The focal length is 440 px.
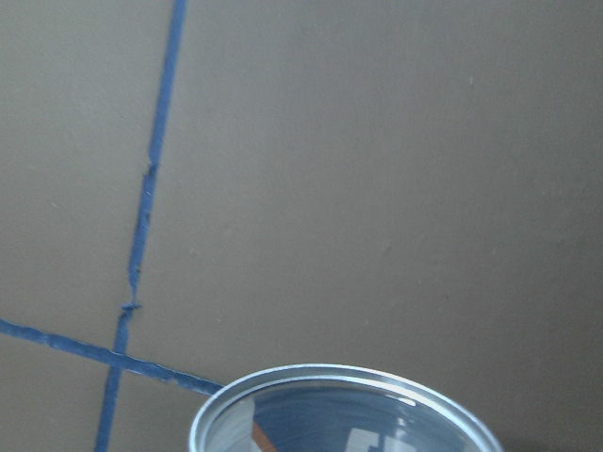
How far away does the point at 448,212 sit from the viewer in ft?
0.823

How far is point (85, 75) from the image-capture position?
32.0 centimetres

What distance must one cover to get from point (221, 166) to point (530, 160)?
0.185 meters

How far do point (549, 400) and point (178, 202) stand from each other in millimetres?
247

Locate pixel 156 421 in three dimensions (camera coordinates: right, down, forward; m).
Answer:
(-0.094, 0.126, 0.285)

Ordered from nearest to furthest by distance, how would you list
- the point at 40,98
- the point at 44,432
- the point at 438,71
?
the point at 438,71 → the point at 44,432 → the point at 40,98

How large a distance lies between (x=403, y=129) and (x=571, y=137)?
0.089 metres

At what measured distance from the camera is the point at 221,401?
204 mm

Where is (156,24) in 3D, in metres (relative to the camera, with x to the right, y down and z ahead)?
(-0.102, -0.144, 0.308)

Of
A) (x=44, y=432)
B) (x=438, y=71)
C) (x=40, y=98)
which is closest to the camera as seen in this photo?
(x=438, y=71)

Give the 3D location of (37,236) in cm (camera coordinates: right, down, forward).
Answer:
(-19.4, 0.6, 32.0)

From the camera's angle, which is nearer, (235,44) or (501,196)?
(501,196)

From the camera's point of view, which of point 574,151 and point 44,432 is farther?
point 44,432

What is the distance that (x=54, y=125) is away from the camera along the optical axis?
32.4cm

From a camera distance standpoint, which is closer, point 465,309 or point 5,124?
point 465,309

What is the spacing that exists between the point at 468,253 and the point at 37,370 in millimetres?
302

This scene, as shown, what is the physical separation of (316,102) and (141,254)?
6.07 inches

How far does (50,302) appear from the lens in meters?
0.312

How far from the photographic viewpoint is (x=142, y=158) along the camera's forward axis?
11.93 inches

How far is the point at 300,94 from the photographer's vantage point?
27.8cm

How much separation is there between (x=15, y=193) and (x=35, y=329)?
0.336ft

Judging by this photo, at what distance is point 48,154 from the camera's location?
32.3cm

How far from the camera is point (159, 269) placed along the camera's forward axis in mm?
293
